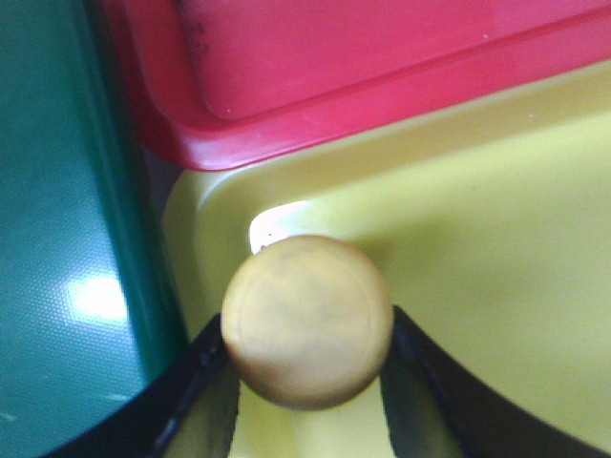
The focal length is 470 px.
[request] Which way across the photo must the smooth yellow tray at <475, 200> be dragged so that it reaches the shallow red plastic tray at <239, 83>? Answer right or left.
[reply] Left
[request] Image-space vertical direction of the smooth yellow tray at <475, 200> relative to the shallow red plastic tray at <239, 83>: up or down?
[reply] Down
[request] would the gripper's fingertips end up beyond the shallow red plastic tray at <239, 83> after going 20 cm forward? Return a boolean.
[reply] True
